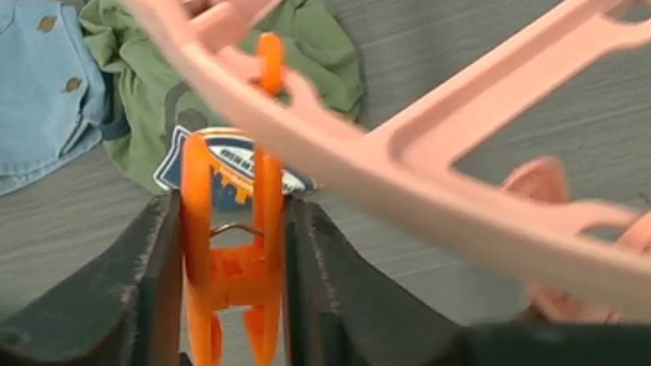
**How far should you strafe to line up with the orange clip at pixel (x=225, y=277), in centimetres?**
Left 0.3 centimetres.

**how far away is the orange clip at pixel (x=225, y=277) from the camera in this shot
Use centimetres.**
14.2 centimetres.

